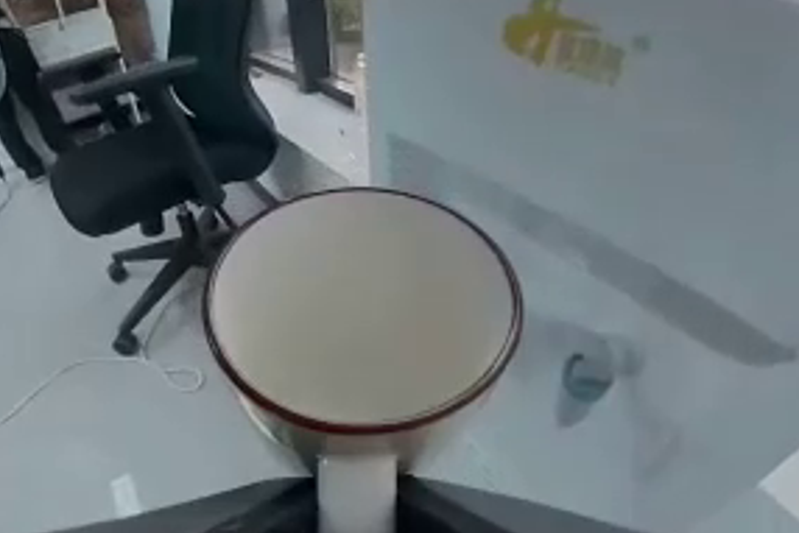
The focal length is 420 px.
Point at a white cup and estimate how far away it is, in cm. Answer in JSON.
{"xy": [361, 319], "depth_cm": 10.6}
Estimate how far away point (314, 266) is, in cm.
11.4
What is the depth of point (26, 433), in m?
0.877
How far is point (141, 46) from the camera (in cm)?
271.6
